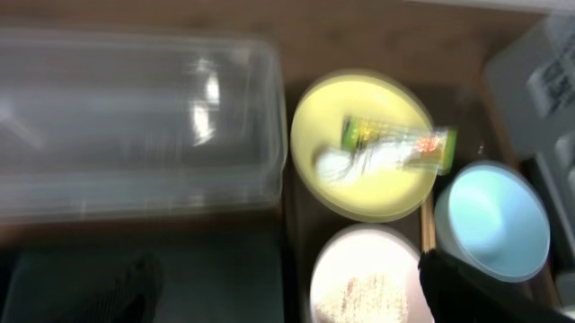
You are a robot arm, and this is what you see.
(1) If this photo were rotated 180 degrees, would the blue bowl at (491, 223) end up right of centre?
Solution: no
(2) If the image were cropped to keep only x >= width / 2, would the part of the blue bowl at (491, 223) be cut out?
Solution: no
